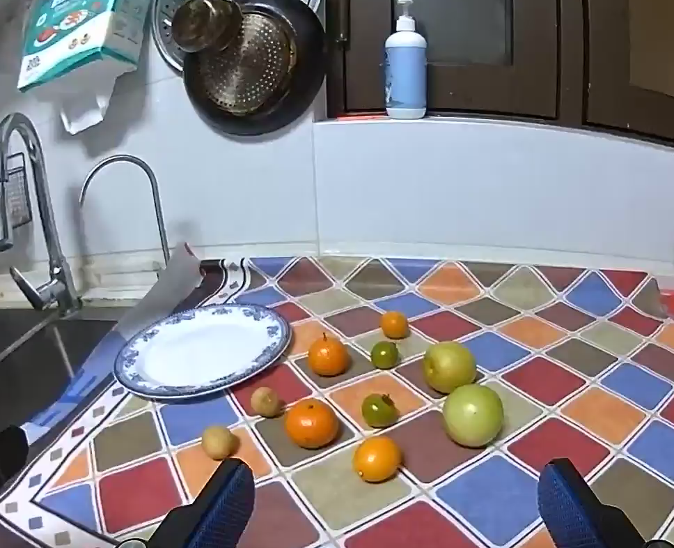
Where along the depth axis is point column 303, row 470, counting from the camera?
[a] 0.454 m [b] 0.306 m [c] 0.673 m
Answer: b
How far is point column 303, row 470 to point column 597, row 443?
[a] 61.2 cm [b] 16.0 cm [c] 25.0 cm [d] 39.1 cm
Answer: c
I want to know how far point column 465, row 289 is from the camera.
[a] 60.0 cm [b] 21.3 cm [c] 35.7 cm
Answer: a
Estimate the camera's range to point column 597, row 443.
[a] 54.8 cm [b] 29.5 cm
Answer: b
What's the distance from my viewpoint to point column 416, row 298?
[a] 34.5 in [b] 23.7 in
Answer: b
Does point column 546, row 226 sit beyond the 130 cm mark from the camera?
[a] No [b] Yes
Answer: a
